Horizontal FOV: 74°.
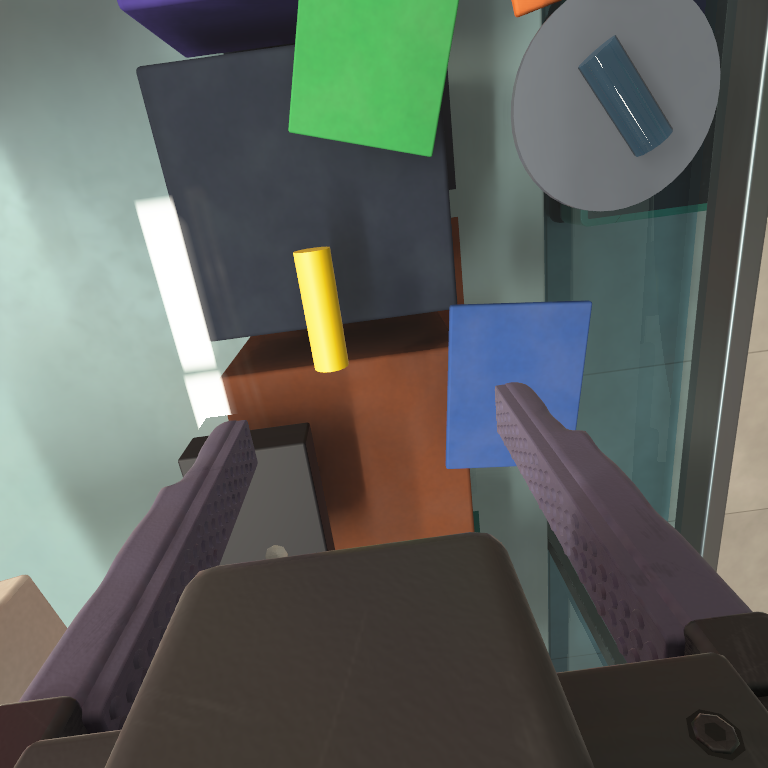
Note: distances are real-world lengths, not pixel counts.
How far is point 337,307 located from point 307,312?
20mm

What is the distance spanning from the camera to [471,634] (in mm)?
38

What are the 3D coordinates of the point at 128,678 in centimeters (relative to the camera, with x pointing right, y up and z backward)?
(-4.1, -4.7, -8.0)

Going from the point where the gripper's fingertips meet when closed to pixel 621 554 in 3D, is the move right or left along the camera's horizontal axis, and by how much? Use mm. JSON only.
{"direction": "right", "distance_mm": 45}

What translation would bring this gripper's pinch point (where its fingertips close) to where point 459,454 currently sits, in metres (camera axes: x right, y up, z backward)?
(0.062, -0.041, -0.223)

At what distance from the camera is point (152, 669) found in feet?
0.129

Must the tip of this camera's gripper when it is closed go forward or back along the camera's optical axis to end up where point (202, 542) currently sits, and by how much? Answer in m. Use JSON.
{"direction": "back", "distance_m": 0.052}

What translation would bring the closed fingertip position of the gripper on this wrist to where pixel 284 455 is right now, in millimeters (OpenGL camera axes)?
(-66, -36, -184)

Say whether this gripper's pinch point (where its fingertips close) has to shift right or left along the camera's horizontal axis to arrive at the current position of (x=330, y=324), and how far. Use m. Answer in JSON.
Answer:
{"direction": "left", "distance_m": 0.032}

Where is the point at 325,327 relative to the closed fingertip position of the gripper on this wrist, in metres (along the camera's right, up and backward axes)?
(-0.035, 0.051, -0.164)

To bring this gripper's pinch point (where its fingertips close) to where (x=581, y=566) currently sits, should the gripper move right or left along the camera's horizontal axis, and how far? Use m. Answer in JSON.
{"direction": "right", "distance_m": 0.044}

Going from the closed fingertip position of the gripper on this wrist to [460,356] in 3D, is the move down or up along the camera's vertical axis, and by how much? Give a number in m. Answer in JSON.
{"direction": "up", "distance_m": 0.033}

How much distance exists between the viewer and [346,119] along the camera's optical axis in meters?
0.307

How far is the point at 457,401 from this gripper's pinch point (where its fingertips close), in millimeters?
214

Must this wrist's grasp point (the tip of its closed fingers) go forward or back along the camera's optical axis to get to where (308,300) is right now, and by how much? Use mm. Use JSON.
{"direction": "forward", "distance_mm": 159}

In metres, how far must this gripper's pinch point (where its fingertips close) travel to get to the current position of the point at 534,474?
0.059

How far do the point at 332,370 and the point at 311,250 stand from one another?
7.9 cm

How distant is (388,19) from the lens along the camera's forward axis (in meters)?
0.289

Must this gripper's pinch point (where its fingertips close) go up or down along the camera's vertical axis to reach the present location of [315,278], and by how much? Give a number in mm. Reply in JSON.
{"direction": "up", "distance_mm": 80}

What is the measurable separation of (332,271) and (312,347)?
0.053m
